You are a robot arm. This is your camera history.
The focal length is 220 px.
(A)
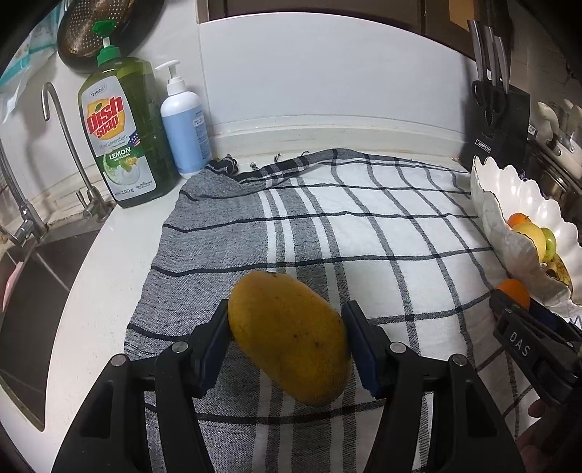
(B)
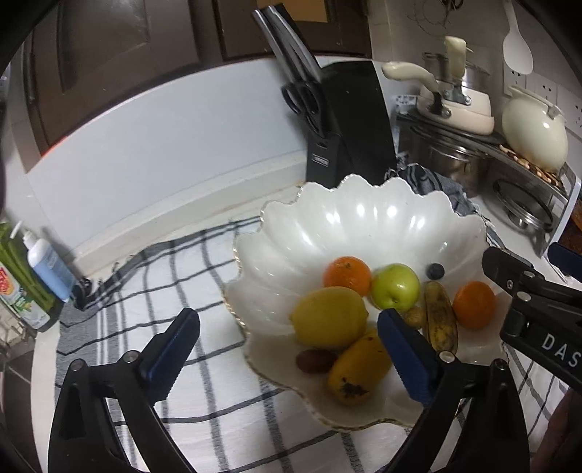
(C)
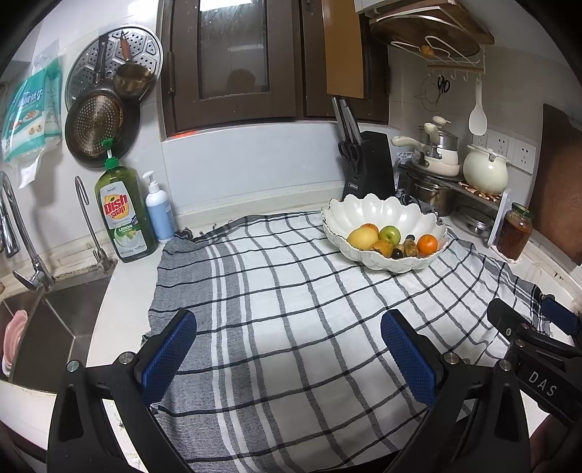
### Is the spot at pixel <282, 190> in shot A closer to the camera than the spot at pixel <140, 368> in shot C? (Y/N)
N

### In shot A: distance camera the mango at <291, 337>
around 9.1cm

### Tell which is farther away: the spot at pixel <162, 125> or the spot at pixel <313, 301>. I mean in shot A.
the spot at pixel <162, 125>

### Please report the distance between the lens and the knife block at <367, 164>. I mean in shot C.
around 55.7cm

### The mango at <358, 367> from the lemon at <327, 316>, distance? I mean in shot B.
around 4.7cm

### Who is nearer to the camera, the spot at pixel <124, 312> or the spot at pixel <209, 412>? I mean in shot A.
the spot at pixel <209, 412>

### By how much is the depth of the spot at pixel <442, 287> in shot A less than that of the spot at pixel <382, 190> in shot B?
10.4cm

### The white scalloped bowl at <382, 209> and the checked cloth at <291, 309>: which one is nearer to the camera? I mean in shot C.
the checked cloth

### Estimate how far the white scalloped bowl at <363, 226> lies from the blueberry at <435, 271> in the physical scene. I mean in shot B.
around 11.2cm

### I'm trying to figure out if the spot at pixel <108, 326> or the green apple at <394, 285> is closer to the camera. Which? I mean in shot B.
the green apple at <394, 285>

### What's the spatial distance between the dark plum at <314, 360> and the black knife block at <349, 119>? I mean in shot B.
around 29.8cm

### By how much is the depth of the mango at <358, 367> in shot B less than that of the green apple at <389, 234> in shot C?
31.1cm

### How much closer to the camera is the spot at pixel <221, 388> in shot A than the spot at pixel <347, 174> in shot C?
51.8cm

